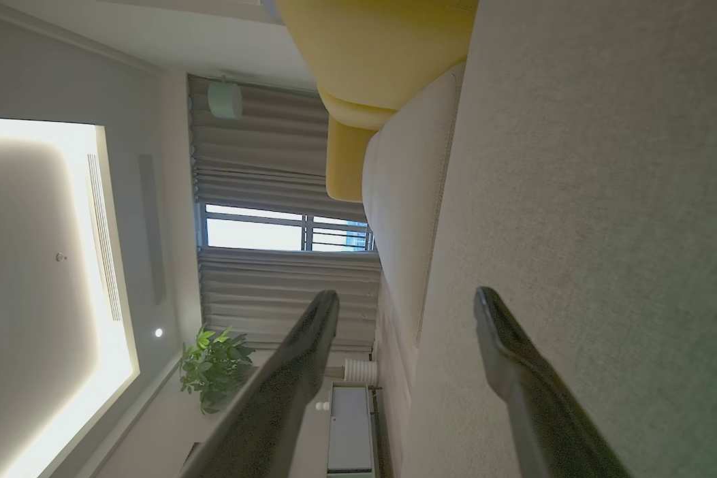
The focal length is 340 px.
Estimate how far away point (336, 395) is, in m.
3.072
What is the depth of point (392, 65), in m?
0.707
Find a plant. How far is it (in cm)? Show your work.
Position in the image: (214, 363)
Edge pixels: (188, 392), (238, 335)
Span in the image = √((238 − 188)² + (392 − 335)²) = 76 px
Real span ≈ 74.6 cm
Distance = focal length × real span / span in the image = 340 × 74.6 / 76 = 333.7 cm
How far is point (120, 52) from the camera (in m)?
2.378
